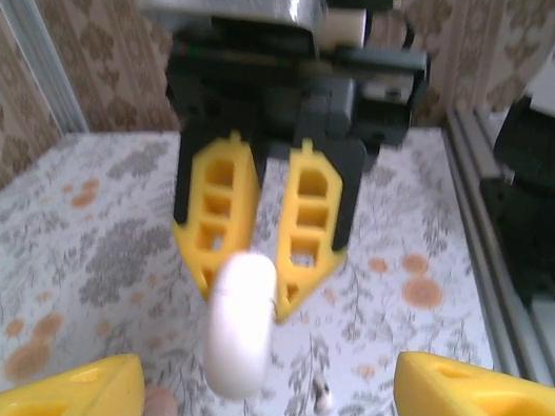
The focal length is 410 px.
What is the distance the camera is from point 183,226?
0.15 m

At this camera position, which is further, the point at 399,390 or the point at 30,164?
the point at 30,164

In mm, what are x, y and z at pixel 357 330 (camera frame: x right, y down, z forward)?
(75, 115, 385)

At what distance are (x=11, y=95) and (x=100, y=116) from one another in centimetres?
16.6

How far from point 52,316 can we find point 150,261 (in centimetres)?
12.1

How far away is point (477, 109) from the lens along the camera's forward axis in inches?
27.54

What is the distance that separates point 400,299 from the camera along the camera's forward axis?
0.41m

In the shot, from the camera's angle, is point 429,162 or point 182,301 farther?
point 429,162

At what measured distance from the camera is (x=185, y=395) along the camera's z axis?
349 mm

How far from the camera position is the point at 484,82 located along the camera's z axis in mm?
671

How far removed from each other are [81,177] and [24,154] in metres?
0.16

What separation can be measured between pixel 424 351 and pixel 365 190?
9.80 inches

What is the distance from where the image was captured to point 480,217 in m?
0.49

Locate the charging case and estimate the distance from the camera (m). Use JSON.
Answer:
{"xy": [239, 327], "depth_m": 0.116}

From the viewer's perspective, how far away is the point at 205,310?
16.63 inches

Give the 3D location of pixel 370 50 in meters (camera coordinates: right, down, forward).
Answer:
(0.033, -0.056, 0.148)

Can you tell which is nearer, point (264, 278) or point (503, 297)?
point (264, 278)

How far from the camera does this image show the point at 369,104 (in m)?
0.16

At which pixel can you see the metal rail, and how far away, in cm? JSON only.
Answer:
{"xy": [507, 285], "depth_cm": 41.1}
